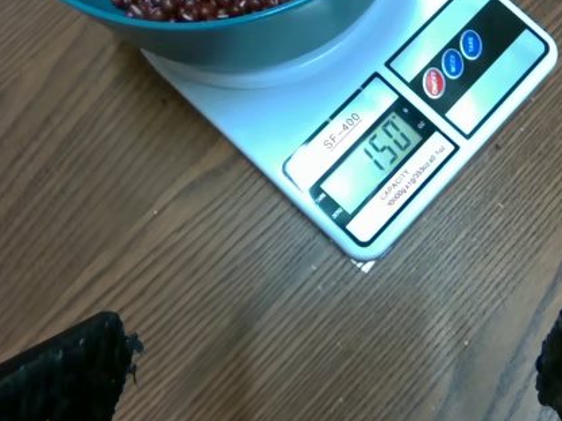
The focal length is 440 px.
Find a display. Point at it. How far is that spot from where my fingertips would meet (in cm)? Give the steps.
Where the fingertips would meet: at (338, 338), depth ≈ 9.5 cm
Display: at (385, 146), depth ≈ 21.2 cm
Ahead = object depth − fingertip depth = 21.2 − 9.5 = 11.7 cm
Right of the fingertips ≈ 2.1 cm
Down from the fingertips ≈ -5.2 cm
Total distance = √(ahead² + right² + down²) = √(11.7² + 2.1² + (-5.2)²) = 13.0 cm
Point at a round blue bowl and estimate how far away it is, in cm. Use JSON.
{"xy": [253, 41], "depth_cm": 15.3}
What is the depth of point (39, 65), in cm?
25.3
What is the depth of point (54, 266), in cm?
22.3
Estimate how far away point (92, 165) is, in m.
0.236
